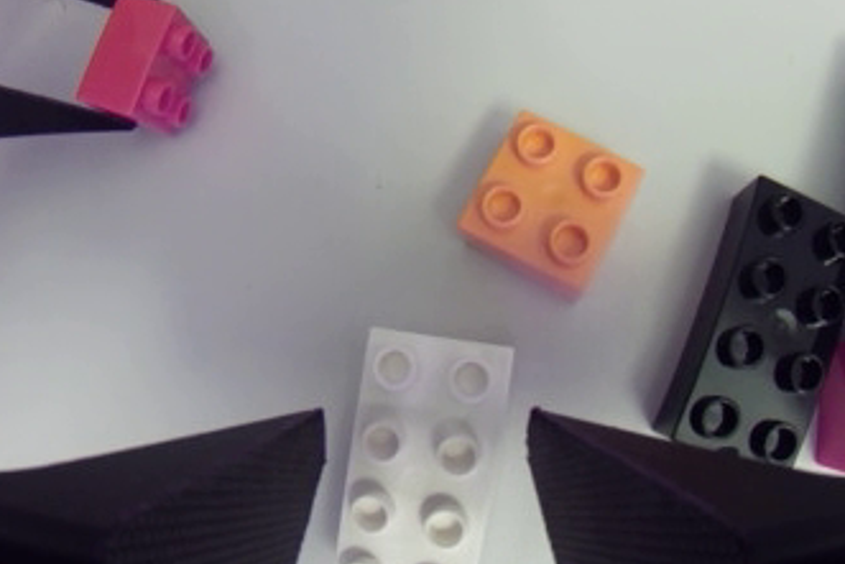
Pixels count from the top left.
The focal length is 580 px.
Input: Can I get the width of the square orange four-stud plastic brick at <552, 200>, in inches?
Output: 1.2 in.
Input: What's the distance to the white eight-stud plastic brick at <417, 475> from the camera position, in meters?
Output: 0.138 m.
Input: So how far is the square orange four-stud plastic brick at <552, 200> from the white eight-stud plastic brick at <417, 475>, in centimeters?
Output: 7.4 cm.
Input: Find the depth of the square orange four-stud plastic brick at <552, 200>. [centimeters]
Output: 12.2 cm.
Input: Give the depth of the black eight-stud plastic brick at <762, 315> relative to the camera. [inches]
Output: 4.4 in.
